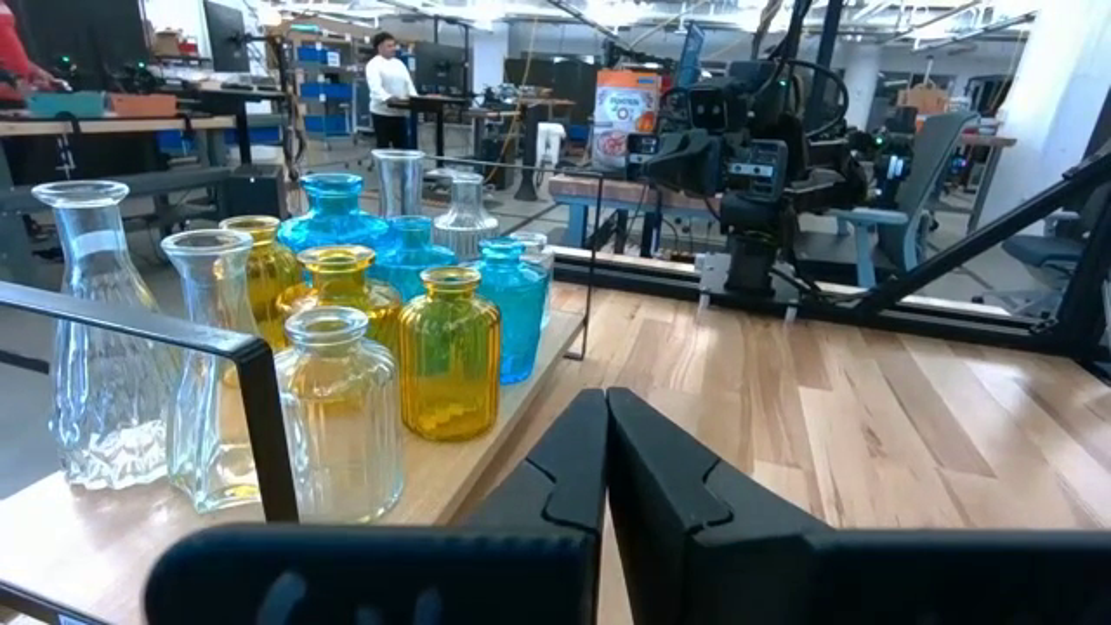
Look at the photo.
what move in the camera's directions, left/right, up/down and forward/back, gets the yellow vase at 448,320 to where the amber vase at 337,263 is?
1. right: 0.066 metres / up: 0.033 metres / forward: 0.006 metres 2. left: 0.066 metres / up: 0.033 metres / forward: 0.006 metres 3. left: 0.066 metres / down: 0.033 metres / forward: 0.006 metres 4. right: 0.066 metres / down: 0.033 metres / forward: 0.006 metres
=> 2.
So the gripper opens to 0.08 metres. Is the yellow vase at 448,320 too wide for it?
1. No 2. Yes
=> 1.
